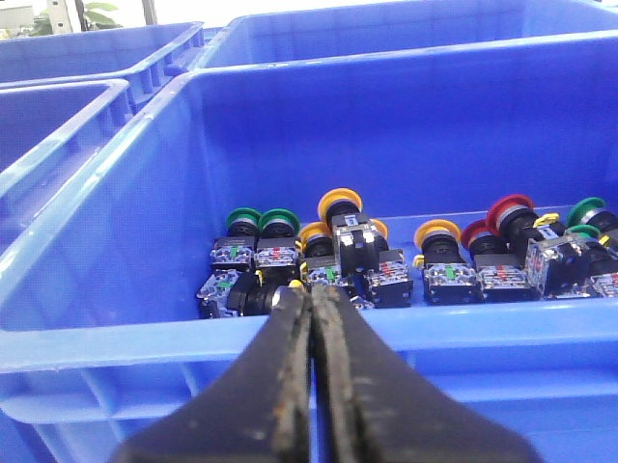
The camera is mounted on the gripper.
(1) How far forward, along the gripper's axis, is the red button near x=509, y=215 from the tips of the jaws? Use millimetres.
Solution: Approx. 244 millimetres
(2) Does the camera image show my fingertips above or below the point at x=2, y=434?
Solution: Above
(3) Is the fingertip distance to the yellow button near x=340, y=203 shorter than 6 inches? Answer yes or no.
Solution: No
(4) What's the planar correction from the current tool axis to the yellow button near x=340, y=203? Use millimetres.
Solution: Right by 30 millimetres; down by 61 millimetres
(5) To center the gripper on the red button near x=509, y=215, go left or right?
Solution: Right
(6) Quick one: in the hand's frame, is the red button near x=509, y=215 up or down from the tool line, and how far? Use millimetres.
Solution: Down by 60 millimetres
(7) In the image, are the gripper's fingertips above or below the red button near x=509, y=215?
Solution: Below
